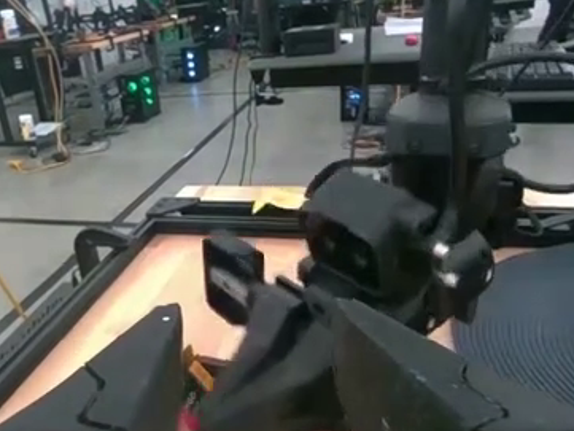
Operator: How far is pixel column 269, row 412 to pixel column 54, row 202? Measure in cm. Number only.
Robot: 319
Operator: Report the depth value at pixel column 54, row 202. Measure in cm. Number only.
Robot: 307
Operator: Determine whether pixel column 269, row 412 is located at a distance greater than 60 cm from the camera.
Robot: nope
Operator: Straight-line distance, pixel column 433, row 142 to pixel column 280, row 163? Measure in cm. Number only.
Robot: 320
